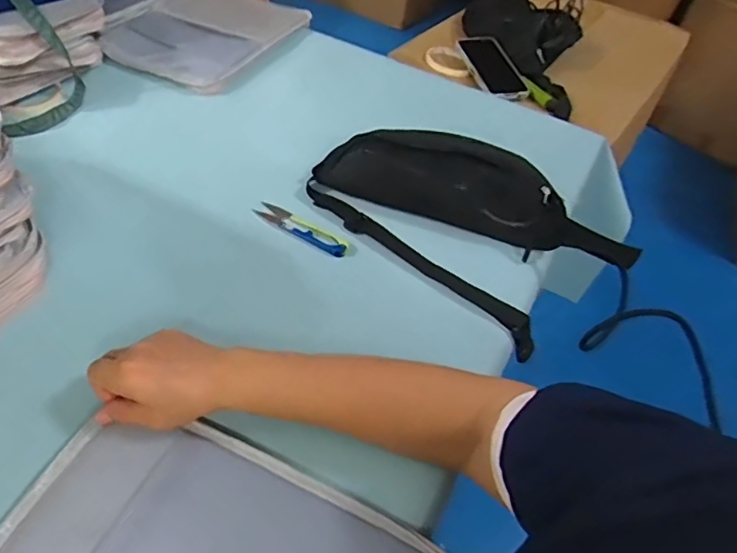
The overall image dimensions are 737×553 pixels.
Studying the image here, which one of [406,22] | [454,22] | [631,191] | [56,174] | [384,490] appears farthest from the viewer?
[406,22]

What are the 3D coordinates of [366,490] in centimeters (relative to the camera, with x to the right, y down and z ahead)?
(-0.2, 16.2, 41.9)

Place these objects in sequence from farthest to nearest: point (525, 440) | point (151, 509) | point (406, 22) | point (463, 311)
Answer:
point (406, 22) → point (463, 311) → point (151, 509) → point (525, 440)

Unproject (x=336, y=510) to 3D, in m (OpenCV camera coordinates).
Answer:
(-0.024, 0.169, 0.397)

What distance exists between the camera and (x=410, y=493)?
0.414 metres

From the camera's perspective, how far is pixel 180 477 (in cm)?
39.0

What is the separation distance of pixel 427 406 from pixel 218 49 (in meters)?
0.662

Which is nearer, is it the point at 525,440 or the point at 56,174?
the point at 525,440

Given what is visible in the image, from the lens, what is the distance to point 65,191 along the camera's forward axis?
605mm

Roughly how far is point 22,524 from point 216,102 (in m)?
0.560

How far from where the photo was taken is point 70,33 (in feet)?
2.387

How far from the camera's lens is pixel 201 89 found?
753mm

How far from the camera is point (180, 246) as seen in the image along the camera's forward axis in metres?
0.560

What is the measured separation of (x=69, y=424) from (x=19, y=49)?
482 mm

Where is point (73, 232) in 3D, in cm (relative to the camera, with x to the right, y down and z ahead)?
(-31.2, -4.6, 56.3)

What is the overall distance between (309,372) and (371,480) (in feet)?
0.336

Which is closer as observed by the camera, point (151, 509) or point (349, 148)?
point (151, 509)

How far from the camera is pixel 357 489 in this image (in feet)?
1.378

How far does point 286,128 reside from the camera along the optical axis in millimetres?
742

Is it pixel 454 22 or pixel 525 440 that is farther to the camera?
pixel 454 22

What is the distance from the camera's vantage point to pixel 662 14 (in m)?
2.237

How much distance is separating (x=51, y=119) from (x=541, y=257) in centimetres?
61.6

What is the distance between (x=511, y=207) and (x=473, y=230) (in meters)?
0.053
